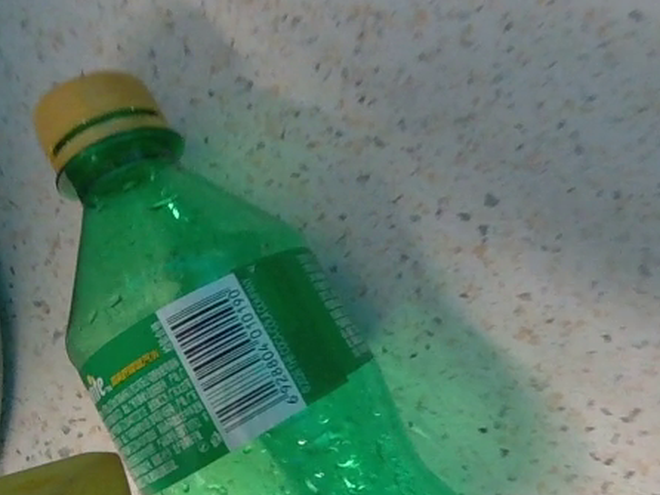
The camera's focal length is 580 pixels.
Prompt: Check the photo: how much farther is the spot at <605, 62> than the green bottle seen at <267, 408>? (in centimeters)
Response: ~5.1 cm

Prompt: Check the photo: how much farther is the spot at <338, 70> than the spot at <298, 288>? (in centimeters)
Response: ~5.2 cm

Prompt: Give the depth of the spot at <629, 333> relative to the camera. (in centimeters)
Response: ~15.6 cm

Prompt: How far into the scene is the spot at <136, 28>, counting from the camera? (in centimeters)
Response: ~19.2 cm

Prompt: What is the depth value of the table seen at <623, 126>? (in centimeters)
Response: ~16.1 cm

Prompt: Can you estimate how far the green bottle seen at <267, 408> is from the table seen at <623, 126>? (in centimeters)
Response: ~12.7 cm

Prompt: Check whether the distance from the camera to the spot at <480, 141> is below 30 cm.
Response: yep

